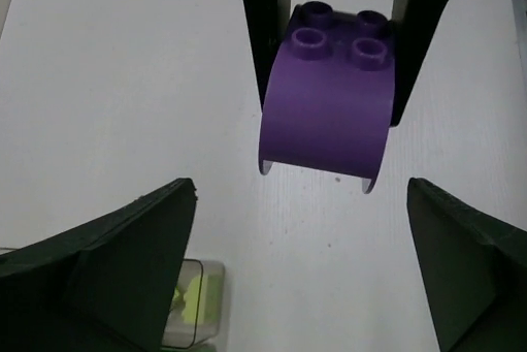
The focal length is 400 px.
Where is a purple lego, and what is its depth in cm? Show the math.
Position in the image: (327, 110)
Edges: (268, 83), (392, 105)
Apparent size = √((392 − 268)² + (105 − 83)²) = 126 px
Real size ≈ 3.2 cm
Depth = focal length × real size ÷ apparent size = 400 × 3.2 ÷ 126 = 10.2 cm
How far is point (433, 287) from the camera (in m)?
0.121
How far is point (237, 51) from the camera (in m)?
0.510
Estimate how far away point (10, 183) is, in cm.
50.0
